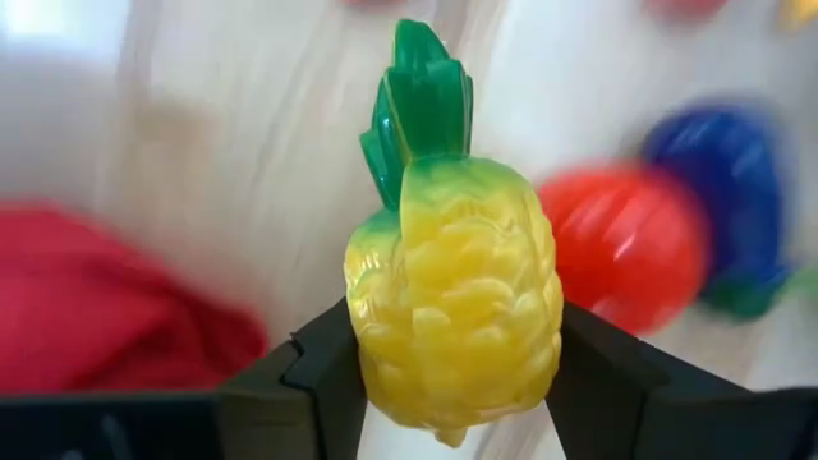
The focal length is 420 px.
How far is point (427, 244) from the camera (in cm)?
9.0
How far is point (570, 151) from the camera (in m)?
0.17
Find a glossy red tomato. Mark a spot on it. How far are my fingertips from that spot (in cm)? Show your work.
Where the fingertips would meet: at (451, 307), depth ≈ 11.0 cm
Glossy red tomato: at (626, 219), depth ≈ 13.1 cm
Forward = object depth - fingertip depth = 13.1 - 11.0 = 2.1 cm
Right of the fingertips ≈ 5.8 cm
Down from the fingertips ≈ -2.4 cm
Total distance = sqrt(forward^2 + right^2 + down^2) = sqrt(2.1^2 + 5.8^2 + (-2.4)^2) = 6.6 cm
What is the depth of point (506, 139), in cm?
17.3
